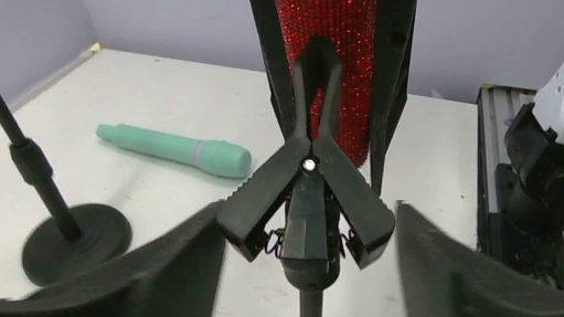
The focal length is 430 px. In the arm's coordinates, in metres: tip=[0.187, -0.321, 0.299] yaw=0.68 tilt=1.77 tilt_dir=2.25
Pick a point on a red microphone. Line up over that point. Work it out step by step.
Red microphone: pixel (327, 1)
Going straight down, the gripper lands at: (311, 215)
Error right in the image ≈ 0.005 m
Error up in the image ≈ 0.046 m
Image right, in the arm's axes = (cos(yaw), sin(yaw)) = (cos(0.68), sin(0.68)) = (0.778, 0.629)
Image up, in the arm's axes = (-sin(yaw), cos(yaw)) = (-0.629, 0.778)
Move = error right * image right + error up * image up = 0.005 * (0.778, 0.629) + 0.046 * (-0.629, 0.778) = (-0.025, 0.039) m
Target = tip + move = (0.187, -0.321) + (-0.025, 0.039) = (0.162, -0.282) m
Distance to move = sqrt((-0.025)^2 + 0.039^2) = 0.046 m
Lined up already (within 0.02 m)? 0.046 >= 0.02, so no
